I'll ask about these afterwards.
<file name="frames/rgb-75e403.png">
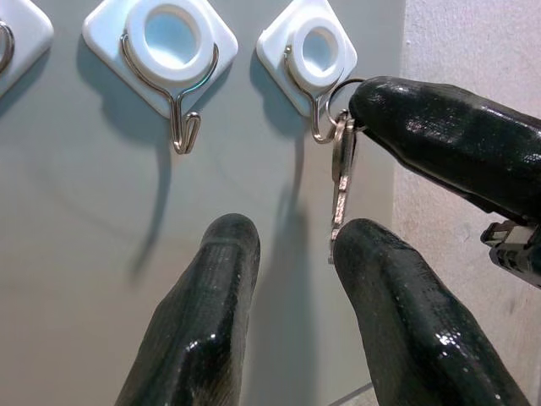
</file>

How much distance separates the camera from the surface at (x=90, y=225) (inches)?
The camera's distance to the surface at (x=90, y=225) comes out to 4.6 in.
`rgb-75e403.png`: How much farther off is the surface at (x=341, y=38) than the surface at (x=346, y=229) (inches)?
With the surface at (x=346, y=229) set to zero depth, the surface at (x=341, y=38) sits at 2.0 in.
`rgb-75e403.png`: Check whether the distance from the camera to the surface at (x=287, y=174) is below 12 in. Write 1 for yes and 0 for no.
1
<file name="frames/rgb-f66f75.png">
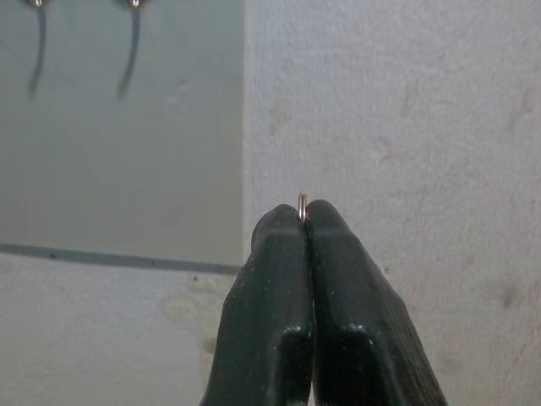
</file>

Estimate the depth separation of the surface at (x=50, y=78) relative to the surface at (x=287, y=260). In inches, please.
The range offset of the surface at (x=50, y=78) beyond the surface at (x=287, y=260) is 5.5 in.
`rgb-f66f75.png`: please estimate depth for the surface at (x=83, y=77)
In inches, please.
Seen from the camera, the surface at (x=83, y=77) lies at a depth of 8.0 in.
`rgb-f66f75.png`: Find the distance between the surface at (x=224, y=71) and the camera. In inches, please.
The picture puts the surface at (x=224, y=71) at a depth of 7.6 in.
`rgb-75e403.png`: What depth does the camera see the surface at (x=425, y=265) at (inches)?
The camera sees the surface at (x=425, y=265) at a depth of 2.9 in.
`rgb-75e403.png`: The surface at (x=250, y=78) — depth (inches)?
The depth of the surface at (x=250, y=78) is 5.4 in.
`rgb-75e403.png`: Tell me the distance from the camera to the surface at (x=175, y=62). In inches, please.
The picture puts the surface at (x=175, y=62) at a depth of 4.7 in.
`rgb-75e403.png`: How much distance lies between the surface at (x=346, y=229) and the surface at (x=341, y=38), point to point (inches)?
The vector from the surface at (x=346, y=229) to the surface at (x=341, y=38) has a length of 3.7 in.
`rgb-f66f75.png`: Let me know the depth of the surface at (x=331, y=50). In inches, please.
The distance from the camera to the surface at (x=331, y=50) is 7.2 in.
